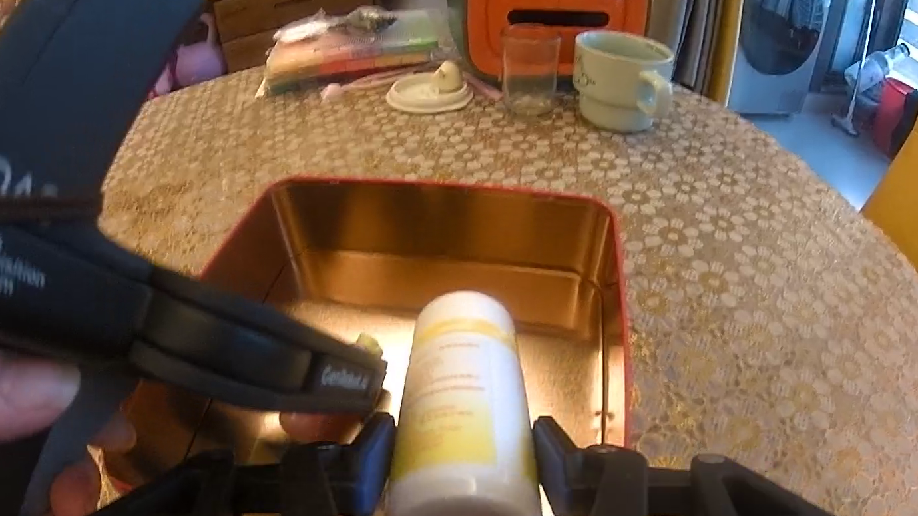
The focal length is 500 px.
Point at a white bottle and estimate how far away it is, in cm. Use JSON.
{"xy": [464, 495], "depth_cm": 10.2}
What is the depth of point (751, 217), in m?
0.326
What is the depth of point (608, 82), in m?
0.368
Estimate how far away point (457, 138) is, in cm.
40.0
